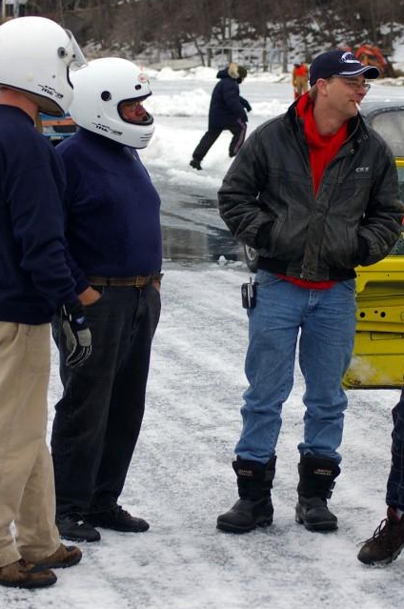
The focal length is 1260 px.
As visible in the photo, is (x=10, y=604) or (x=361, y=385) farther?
(x=361, y=385)

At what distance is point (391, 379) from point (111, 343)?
1707 millimetres

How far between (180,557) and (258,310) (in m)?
1.01

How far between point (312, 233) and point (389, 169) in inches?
18.0

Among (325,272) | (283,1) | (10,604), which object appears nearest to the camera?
(10,604)

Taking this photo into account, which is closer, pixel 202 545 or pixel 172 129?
pixel 202 545

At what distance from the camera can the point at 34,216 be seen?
158 inches

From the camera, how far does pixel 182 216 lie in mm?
13819

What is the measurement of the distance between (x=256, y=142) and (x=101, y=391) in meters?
1.13

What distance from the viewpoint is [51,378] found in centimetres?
691

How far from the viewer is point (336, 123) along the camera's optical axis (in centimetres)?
484

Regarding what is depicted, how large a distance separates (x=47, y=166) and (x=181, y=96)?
28.2 m

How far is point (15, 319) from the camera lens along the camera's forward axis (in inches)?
163

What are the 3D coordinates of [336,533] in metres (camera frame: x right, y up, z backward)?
(0.52, -0.88, -4.88)

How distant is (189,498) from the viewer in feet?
17.1

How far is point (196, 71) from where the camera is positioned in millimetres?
52508

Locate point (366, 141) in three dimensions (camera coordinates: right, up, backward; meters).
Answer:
(0.64, 0.64, -4.91)

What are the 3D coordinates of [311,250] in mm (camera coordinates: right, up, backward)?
(416, 207, -4796)

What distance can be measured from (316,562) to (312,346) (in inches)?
34.2

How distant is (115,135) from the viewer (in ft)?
15.3

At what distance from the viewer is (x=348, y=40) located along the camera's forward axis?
59.5 metres

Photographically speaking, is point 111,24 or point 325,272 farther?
point 111,24

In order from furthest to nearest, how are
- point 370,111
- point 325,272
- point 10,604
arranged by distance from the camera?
point 370,111 > point 325,272 > point 10,604
